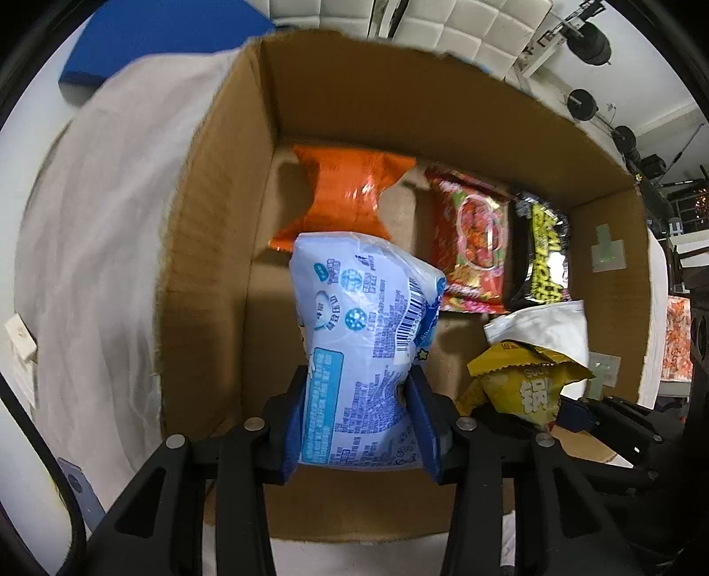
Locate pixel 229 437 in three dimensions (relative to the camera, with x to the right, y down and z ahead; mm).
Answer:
(-37, 40, 64)

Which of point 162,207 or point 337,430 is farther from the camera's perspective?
point 162,207

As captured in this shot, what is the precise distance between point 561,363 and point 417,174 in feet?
0.583

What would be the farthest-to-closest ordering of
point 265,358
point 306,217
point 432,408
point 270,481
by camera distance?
point 265,358 > point 306,217 > point 432,408 > point 270,481

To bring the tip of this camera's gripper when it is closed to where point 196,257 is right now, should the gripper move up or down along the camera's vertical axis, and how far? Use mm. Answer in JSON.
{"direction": "up", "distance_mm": 53}

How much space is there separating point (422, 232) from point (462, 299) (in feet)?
0.197

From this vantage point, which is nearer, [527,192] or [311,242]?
[311,242]

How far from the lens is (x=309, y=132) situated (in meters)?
0.181

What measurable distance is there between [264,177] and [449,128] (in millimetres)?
139

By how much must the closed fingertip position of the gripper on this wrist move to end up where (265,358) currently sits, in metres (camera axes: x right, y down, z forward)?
(-0.065, 0.007, 0.052)

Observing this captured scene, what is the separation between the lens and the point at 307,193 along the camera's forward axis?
0.618 ft

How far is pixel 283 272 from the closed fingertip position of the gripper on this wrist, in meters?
0.093

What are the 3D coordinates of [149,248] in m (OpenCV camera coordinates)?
(-0.150, -0.037, 0.151)

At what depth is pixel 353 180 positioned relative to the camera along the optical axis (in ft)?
0.483

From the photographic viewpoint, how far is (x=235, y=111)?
0.103 meters

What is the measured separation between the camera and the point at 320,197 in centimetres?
14.5

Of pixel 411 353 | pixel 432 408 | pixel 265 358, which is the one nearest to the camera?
pixel 432 408

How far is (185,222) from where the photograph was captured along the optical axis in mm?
89

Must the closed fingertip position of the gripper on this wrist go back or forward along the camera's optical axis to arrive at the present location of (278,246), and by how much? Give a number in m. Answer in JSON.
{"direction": "forward", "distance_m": 0.031}

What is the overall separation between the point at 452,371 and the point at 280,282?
0.490ft

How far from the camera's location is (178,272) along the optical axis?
0.090 m

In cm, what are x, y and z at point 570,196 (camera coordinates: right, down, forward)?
(21.9, -10.6, 20.0)

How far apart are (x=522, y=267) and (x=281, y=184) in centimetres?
20.8

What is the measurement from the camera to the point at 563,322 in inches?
6.69

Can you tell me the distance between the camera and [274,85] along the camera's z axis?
127 mm

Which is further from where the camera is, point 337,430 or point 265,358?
point 265,358

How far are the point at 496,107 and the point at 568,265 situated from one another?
189 millimetres
